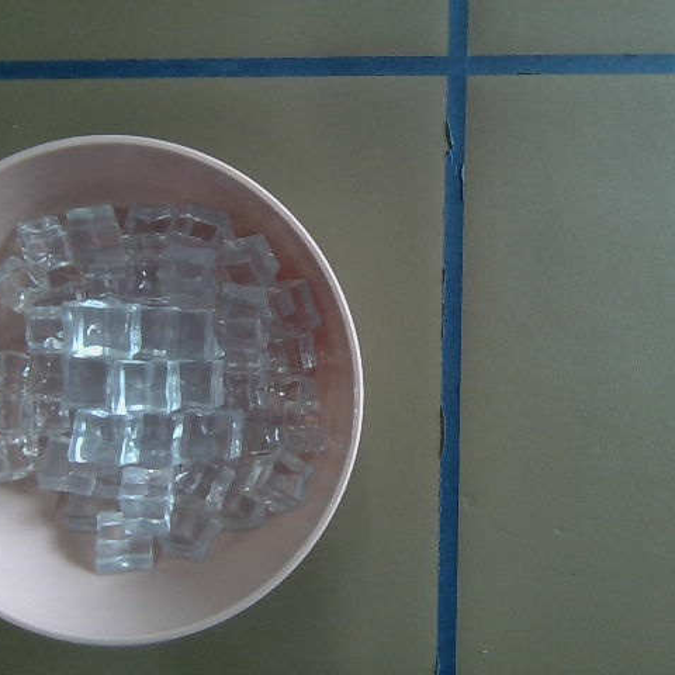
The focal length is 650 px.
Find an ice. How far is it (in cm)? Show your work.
Position in the image: (142, 386)
Edges: (108, 386), (177, 386)
Apparent span = 177 - 108 = 69 px
Physical span ~ 3.1 cm
Distance from the camera = focal length * physical span / apparent span = 650 * 3.1 / 69 = 29.2 cm
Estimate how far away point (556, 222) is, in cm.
34.1
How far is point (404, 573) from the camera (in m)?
0.35
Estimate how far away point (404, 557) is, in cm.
34.8
